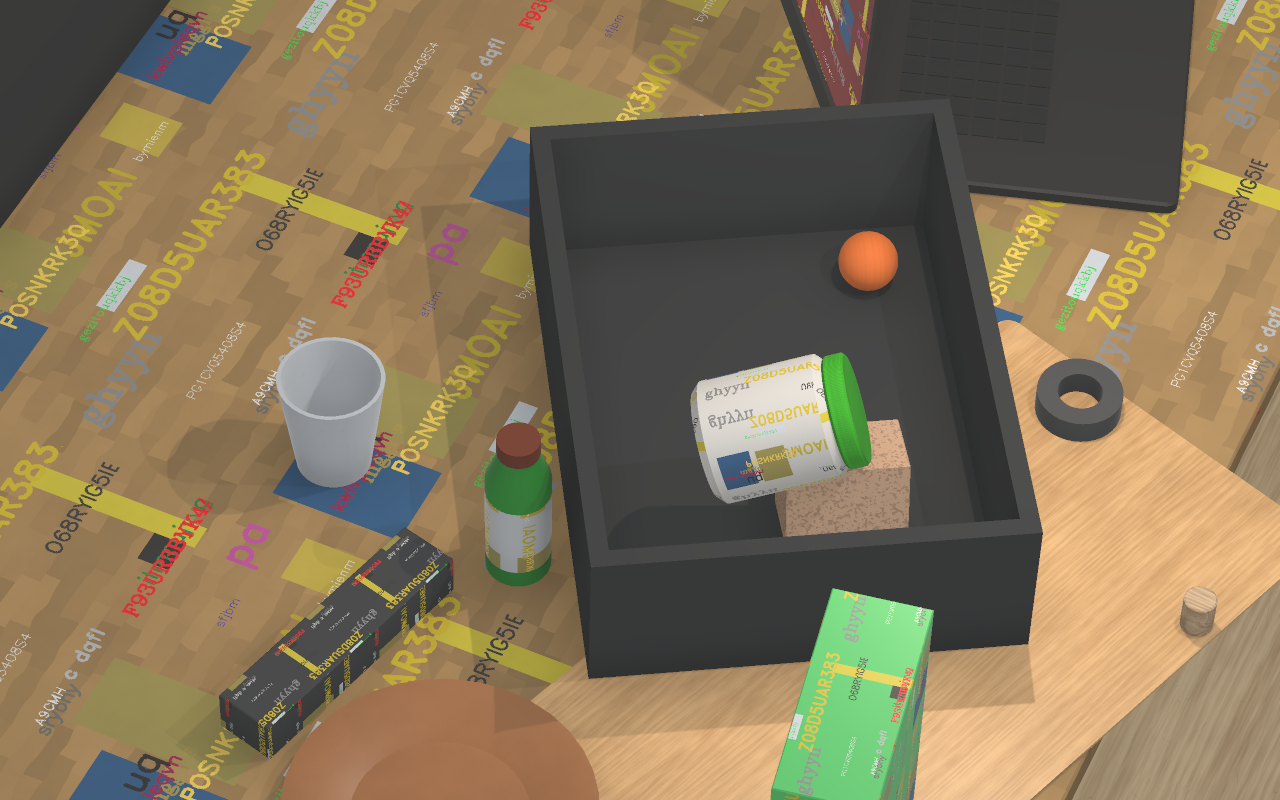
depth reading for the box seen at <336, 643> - 3.27 m.
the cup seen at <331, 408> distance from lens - 3.41 m.
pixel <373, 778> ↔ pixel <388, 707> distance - 0.05 m.
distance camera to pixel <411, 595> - 3.29 m.
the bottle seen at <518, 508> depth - 3.28 m.
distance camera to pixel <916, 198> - 3.54 m.
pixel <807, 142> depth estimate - 3.48 m.
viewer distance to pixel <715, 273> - 3.53 m.
